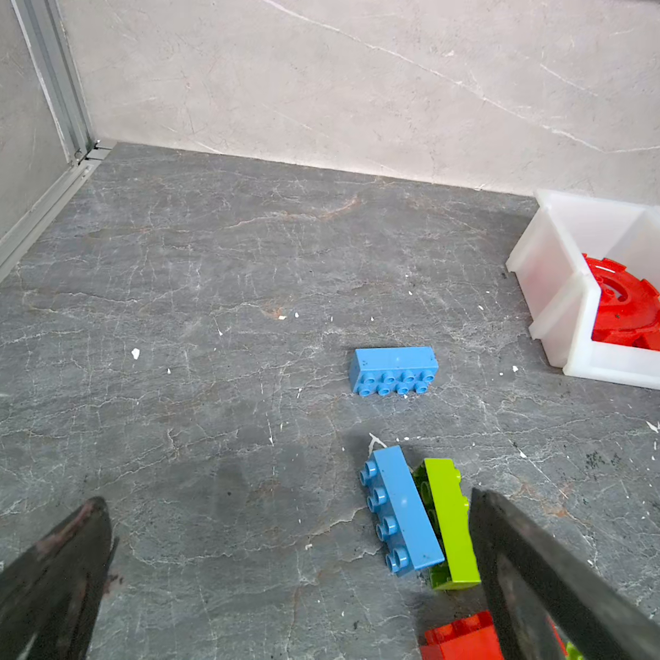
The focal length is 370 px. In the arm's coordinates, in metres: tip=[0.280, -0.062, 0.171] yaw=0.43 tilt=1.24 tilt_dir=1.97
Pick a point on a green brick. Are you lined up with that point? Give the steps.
Green brick: pixel (437, 477)
Going straight down, the gripper lands at: (270, 619)
Gap right in the picture ~ 0.102 m
Gap up in the picture ~ 0.064 m
Picture right, in the arm's axes = (cos(yaw), sin(yaw)) = (cos(0.43), sin(0.43)) = (0.909, 0.417)
Picture up, in the arm's axes = (-sin(yaw), cos(yaw)) = (-0.417, 0.909)
Move = gap right * picture right + gap up * picture up = 0.102 * (0.909, 0.417) + 0.064 * (-0.417, 0.909) = (0.066, 0.101) m
Target = tip + move = (0.280, -0.062) + (0.066, 0.101) = (0.346, 0.039) m
Length of the move = sqrt(0.066**2 + 0.101**2) = 0.121 m
Lined up (within 0.02 m)? 0.121 >= 0.02, so no
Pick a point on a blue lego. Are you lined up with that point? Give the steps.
Blue lego: pixel (404, 528)
Going straight down, the gripper lands at: (270, 619)
Gap right in the picture ~ 0.075 m
Gap up in the picture ~ 0.036 m
Picture right, in the arm's axes = (cos(yaw), sin(yaw)) = (cos(0.43), sin(0.43)) = (0.909, 0.417)
Picture up, in the arm's axes = (-sin(yaw), cos(yaw)) = (-0.417, 0.909)
Move = gap right * picture right + gap up * picture up = 0.075 * (0.909, 0.417) + 0.036 * (-0.417, 0.909) = (0.053, 0.064) m
Target = tip + move = (0.280, -0.062) + (0.053, 0.064) = (0.333, 0.002) m
Length of the move = sqrt(0.053**2 + 0.064**2) = 0.083 m
Lined up (within 0.02 m)? 0.083 >= 0.02, so no
